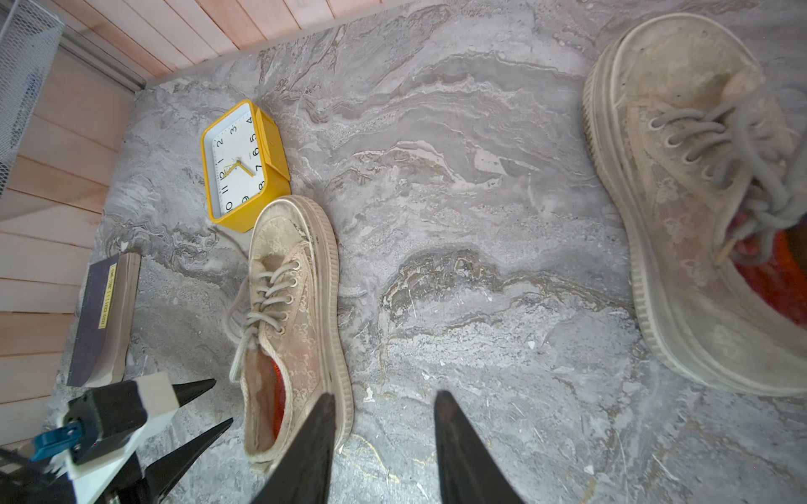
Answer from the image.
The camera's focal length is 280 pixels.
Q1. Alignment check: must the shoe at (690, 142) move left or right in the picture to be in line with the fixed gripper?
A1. left

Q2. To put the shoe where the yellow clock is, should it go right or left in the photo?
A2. left

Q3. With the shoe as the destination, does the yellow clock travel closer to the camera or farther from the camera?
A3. closer

